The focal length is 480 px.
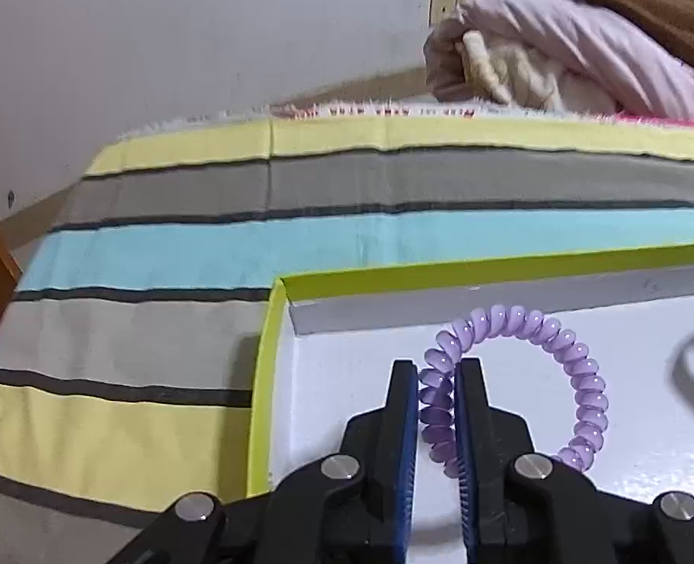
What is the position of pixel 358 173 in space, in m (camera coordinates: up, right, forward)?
(0.060, 0.006, 0.261)

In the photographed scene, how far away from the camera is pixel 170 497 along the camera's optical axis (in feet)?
0.495

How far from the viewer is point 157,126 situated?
1.047 feet

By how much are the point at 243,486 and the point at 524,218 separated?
182 mm

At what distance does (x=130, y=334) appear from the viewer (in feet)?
0.655

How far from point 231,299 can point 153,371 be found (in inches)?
1.91

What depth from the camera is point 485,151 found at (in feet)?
0.873

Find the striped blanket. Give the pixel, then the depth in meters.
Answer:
[147, 338], 0.198 meters

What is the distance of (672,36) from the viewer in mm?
418

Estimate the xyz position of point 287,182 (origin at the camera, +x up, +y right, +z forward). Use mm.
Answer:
(55, -34, 262)

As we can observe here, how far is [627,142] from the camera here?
271mm

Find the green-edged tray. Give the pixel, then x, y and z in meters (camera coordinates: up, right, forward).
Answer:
[277,293], at (-0.004, -0.025, 0.169)

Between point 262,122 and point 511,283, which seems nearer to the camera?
point 511,283

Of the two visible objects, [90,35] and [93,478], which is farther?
[90,35]

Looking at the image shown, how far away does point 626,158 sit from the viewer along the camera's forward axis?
259 millimetres

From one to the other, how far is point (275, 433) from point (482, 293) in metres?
0.094

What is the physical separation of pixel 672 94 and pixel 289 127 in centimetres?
39.2

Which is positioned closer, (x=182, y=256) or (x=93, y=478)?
(x=93, y=478)

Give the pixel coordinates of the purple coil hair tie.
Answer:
[582, 372]

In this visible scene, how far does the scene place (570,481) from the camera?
68 millimetres
